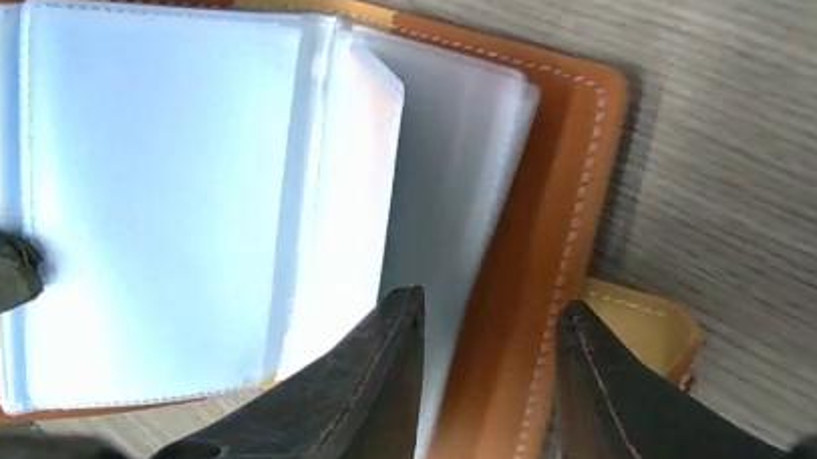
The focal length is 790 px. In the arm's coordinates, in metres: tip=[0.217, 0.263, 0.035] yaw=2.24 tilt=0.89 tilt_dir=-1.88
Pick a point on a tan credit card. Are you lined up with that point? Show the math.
Tan credit card: pixel (655, 331)
Going straight down, the gripper lands at: (511, 303)
Error right in the image ≈ 0.028 m
Error up in the image ≈ -0.003 m
Image right, in the arm's axes = (cos(yaw), sin(yaw)) = (cos(2.24), sin(2.24)) = (-0.620, 0.784)
Image up, in the arm's axes = (-sin(yaw), cos(yaw)) = (-0.784, -0.620)
Move = error right × image right + error up × image up = 0.028 × (-0.620, 0.784) + (-0.003) × (-0.784, -0.620) = (-0.015, 0.024) m
New position = tip + move = (0.217, 0.263) + (-0.015, 0.024) = (0.202, 0.287) m
Length of the move = √((-0.015)² + 0.024²) = 0.028 m
Lined up (within 0.02 m)? 0.028 ≥ 0.02, so no
